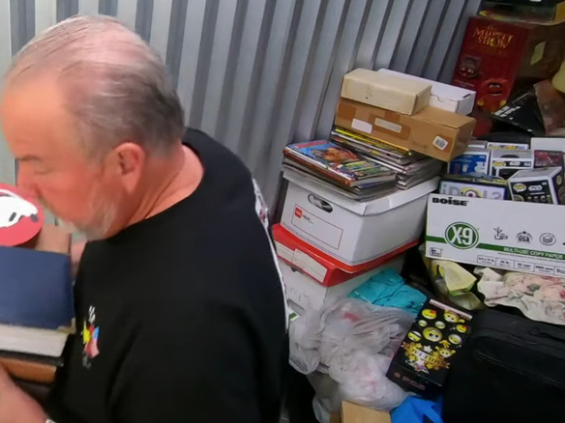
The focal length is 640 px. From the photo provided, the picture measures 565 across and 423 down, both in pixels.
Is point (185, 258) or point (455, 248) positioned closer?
point (185, 258)

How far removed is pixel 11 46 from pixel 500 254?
1.27 m

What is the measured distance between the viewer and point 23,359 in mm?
768

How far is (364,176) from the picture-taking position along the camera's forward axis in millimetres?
1575

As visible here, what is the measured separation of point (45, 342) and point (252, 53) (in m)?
0.89

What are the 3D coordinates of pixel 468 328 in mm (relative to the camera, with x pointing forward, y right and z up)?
(1593, 455, -288)

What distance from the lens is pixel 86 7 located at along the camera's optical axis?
1.16 meters

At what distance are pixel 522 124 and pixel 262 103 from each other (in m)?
0.80

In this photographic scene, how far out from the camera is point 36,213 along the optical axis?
2.95 ft

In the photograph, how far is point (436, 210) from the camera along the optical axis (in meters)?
1.75

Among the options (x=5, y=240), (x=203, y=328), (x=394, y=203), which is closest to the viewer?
(x=203, y=328)

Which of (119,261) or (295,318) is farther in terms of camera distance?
(295,318)

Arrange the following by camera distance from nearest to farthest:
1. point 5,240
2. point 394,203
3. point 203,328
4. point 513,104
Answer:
1. point 203,328
2. point 5,240
3. point 394,203
4. point 513,104

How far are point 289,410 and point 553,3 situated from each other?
1.37 m

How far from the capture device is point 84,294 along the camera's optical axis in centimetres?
79

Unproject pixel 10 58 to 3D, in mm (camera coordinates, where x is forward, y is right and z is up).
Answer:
(1122, -483, 272)

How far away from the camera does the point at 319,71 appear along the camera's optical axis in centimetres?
163

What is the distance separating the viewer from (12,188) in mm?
943

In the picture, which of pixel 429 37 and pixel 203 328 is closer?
pixel 203 328

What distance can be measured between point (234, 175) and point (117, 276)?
194 millimetres

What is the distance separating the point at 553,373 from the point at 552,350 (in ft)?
0.16

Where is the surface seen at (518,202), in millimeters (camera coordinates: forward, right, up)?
(1689, 609, 24)

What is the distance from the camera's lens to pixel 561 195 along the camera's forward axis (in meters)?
1.74
